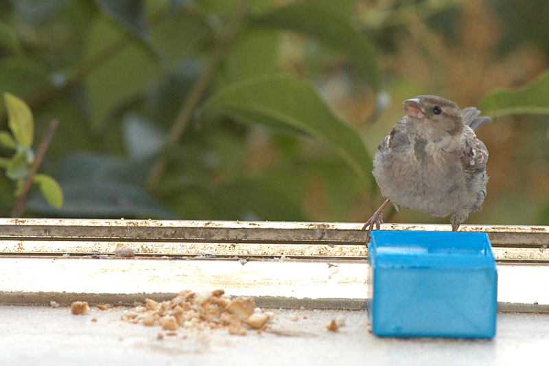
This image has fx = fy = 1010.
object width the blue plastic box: 7 cm
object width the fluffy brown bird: 7 cm
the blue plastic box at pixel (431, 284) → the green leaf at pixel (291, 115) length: 27 cm
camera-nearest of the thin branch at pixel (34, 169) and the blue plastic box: the blue plastic box
